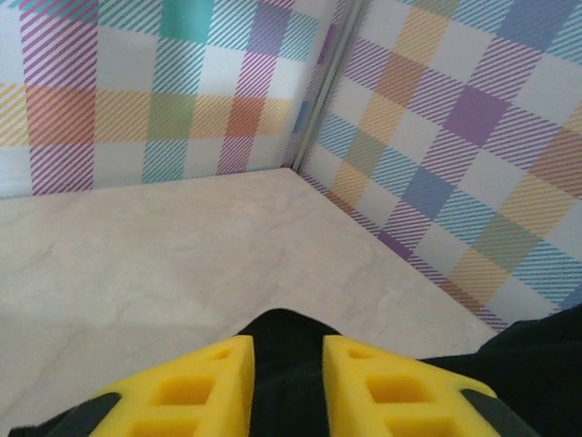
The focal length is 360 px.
Query: Report the depth value at the spot at pixel (140, 315). A rough figure will do. Tell me briefly.
Result: 17 in or so.
Query: Looking at this photo, what's the depth of the spot at pixel (470, 166)? A rough figure will do. Tell me briefly.
Result: About 27 in.
Query: Is it the spot at pixel (296, 246) or the spot at pixel (161, 394) that's farther from the camera? Tell me briefly.
Result: That would be the spot at pixel (296, 246).
Query: Straight-line distance, the spot at pixel (46, 100) to the spot at pixel (296, 246)? A rough figure will do. Tell me briefly.
Result: Best guess: 17 in.
Query: Depth of the spot at pixel (46, 100) from the viewer? A rough figure will do. Tell me briefly.
Result: Roughly 19 in.
Query: In this picture, how far from the camera is the spot at pixel (306, 253)? A rough figure will do. Tell me briefly.
Result: 25 in from the camera.
Query: How far back from the lens is the spot at pixel (556, 44)? A rough figure will do. Tell me briefly.
Result: About 22 in from the camera.
Query: Estimate the true distance between the spot at pixel (556, 44) and the spot at pixel (470, 166). A rough figure will do. Tell me briefly.
Result: That's roughly 9 in.
